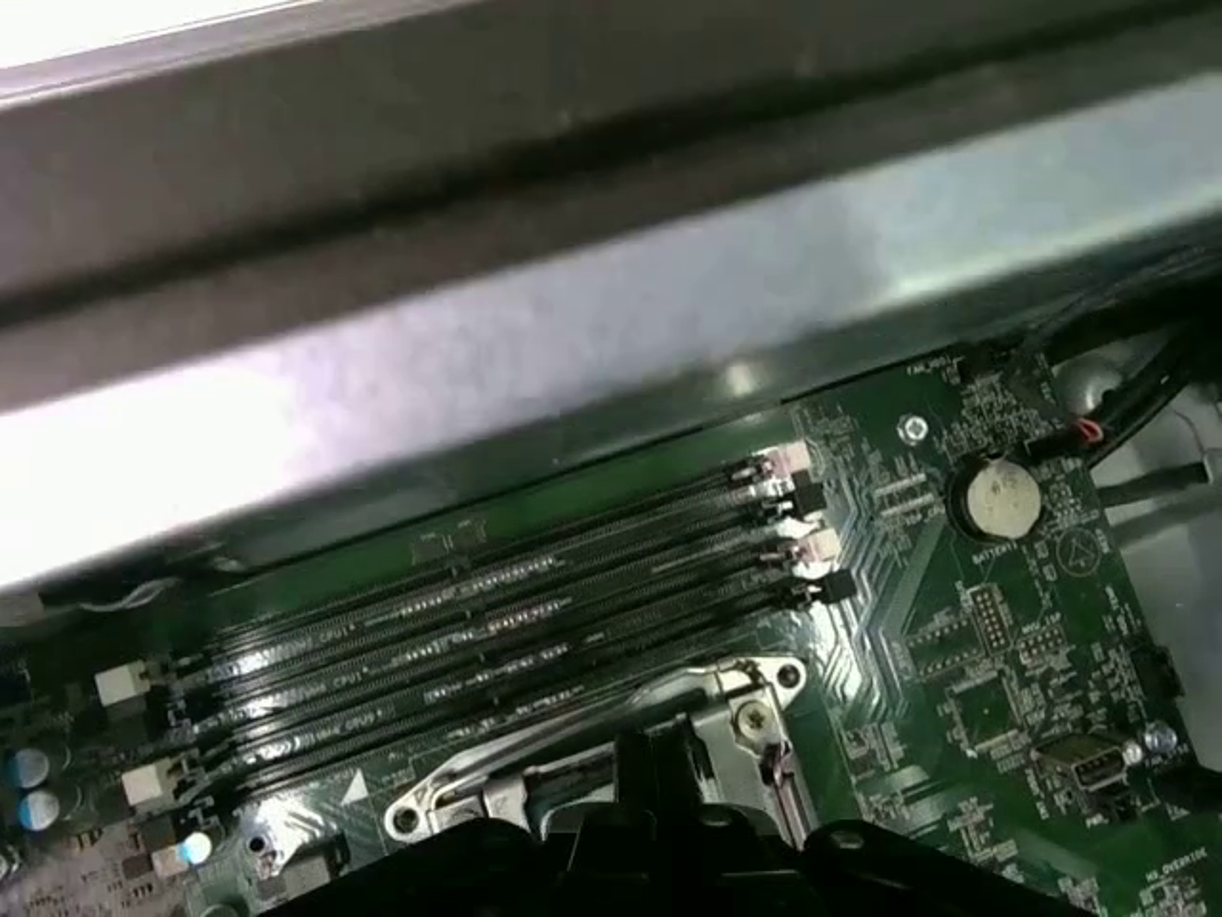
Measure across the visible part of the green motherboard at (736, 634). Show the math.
Real size ≈ 26.4 cm
Edge pixels: (44, 636), (1146, 634)
Size in the image = √((1146 − 44)² + (636 − 634)²) = 1102 px
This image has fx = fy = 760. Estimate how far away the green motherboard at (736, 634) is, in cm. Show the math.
Distance = focal length × real size ÷ size in the image = 760 × 26.4 ÷ 1102 = 18.2 cm
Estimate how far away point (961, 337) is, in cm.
18.0
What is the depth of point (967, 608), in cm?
19.0
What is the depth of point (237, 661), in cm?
16.7
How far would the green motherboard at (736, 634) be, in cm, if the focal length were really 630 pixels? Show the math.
Distance = focal length × real size ÷ size in the image = 630 × 26.4 ÷ 1102 = 15.1 cm
